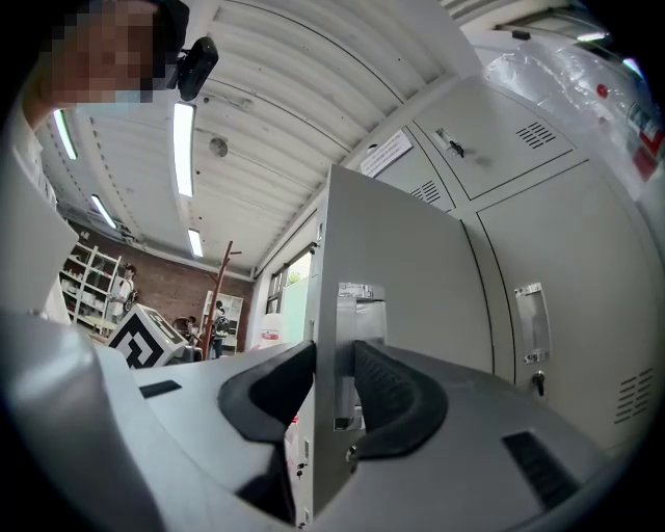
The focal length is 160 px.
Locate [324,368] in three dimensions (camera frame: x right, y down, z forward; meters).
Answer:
(-0.006, 0.070, 0.094)

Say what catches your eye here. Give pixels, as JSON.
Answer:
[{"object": "door", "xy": [410, 264]}]

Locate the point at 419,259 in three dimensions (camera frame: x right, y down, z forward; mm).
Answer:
(80, -5, 136)

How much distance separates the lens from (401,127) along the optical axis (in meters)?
0.436

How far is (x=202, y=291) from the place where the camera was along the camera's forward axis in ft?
11.986

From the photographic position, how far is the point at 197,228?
266.3 cm

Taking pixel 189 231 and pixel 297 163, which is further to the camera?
pixel 189 231

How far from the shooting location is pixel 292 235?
8.687ft

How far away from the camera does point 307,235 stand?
247.5cm

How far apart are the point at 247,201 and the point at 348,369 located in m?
2.639

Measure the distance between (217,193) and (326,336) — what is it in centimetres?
276.4

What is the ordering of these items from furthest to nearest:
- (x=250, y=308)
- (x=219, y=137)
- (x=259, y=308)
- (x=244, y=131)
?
1. (x=250, y=308)
2. (x=259, y=308)
3. (x=244, y=131)
4. (x=219, y=137)

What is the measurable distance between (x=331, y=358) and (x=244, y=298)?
4938 millimetres

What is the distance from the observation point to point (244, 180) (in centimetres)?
177.5

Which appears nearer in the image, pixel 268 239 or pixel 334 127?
pixel 334 127

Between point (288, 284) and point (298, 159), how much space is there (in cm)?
238.3

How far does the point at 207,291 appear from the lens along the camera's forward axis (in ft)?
12.217

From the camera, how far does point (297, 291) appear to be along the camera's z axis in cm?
266.9
